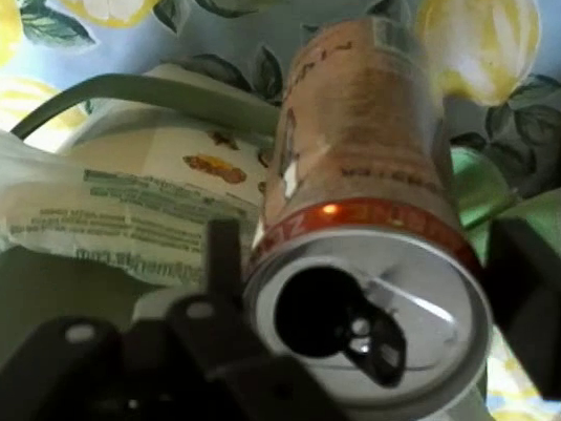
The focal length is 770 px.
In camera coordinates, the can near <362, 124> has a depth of 0.187 meters.
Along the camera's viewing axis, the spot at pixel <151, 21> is 0.444 meters out.
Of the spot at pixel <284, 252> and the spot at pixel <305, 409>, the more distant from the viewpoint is the spot at pixel <284, 252>.
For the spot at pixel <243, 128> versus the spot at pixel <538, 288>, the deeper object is the spot at pixel <243, 128>.
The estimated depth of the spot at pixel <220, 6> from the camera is 0.436 meters.
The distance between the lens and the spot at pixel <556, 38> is 0.438 meters.
